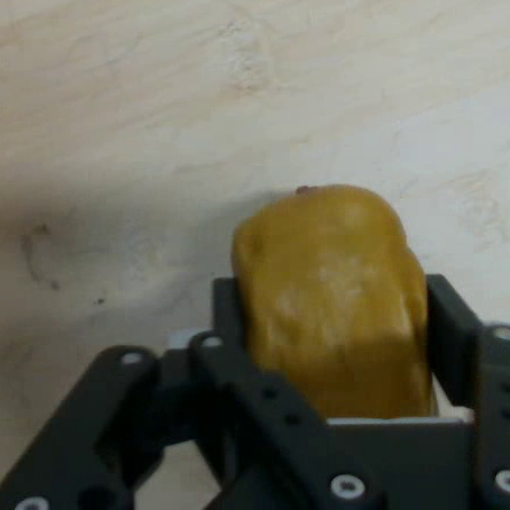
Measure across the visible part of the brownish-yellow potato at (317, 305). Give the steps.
True size ≈ 4.3 cm
Edges: (247, 311), (425, 297)
Apparent size = √((425 − 247)² + (311 − 297)²) = 179 px
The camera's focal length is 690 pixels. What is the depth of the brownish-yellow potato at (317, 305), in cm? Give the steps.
Distance from the camera = focal length × true size ÷ apparent size = 690 × 4.3 ÷ 179 = 16.6 cm
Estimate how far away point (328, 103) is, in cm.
20.7
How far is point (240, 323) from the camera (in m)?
0.16
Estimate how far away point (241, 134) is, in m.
0.21
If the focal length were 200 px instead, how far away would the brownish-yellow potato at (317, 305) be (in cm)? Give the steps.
Distance from the camera = focal length × true size ÷ apparent size = 200 × 4.3 ÷ 179 = 4.8 cm
